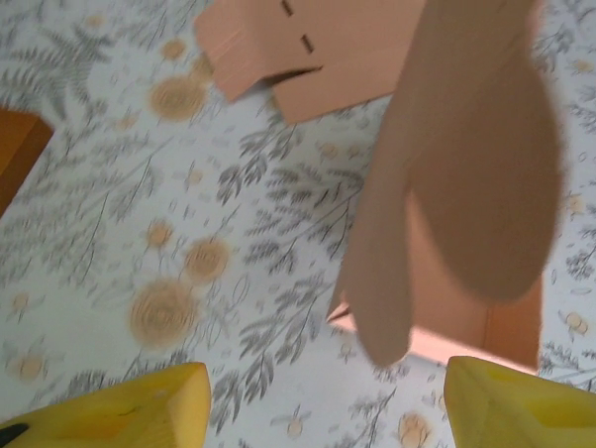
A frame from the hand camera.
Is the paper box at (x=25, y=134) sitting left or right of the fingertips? Left!
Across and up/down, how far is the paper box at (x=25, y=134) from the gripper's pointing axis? 20.8 cm to the left / 2.1 cm up.
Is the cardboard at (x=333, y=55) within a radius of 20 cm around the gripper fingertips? No.
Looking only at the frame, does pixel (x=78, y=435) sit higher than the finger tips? No.
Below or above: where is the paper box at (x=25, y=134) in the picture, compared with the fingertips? Above.
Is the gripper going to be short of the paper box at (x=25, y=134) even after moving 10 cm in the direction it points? Yes.
